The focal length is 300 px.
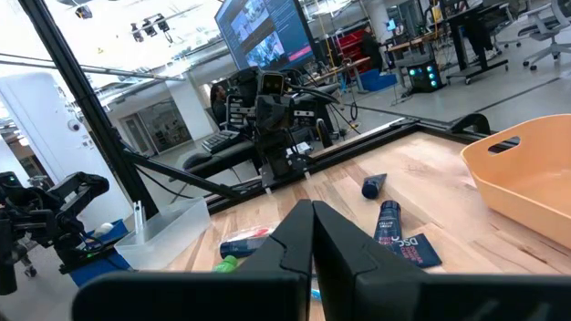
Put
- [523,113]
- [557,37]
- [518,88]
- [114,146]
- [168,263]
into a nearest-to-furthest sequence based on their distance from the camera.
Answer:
[168,263], [114,146], [523,113], [518,88], [557,37]

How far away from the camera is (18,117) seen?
312.3cm

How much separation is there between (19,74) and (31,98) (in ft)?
0.843

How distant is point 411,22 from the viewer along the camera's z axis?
5.192m

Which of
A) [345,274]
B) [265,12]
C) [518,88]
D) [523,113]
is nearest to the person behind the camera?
[345,274]

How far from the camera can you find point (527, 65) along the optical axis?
13.419ft

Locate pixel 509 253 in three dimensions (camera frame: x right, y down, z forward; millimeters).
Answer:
(237, 98, 312)

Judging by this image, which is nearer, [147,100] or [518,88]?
[518,88]

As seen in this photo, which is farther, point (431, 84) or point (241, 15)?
point (431, 84)

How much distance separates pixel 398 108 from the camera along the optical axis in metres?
4.719

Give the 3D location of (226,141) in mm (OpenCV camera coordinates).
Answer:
(-250, -79, 1266)

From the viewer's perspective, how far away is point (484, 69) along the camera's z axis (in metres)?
4.548

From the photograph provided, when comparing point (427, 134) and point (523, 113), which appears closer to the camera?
point (427, 134)

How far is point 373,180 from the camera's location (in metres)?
0.555

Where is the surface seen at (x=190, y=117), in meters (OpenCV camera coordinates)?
(-1.708, -0.775, 5.313)

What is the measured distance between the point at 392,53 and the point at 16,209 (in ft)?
19.515

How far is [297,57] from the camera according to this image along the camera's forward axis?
1.123 metres

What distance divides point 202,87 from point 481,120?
5.207 m

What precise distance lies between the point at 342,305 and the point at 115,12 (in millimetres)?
5812

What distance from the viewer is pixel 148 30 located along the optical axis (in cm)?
482.9

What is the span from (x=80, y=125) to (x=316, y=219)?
4.313 metres

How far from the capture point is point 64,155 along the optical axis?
11.270ft

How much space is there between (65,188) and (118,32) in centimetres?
492.9
